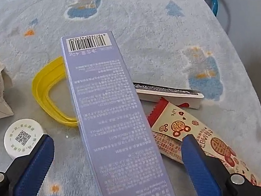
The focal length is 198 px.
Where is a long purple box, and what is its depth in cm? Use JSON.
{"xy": [113, 129], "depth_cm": 12.2}
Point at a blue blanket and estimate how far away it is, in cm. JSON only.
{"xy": [117, 7], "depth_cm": 29.2}
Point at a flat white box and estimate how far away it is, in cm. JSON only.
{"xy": [168, 93], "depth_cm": 17.8}
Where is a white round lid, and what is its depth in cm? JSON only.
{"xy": [24, 139], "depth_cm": 14.6}
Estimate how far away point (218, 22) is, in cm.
29.2
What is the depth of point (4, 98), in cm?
18.1
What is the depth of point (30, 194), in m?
0.075
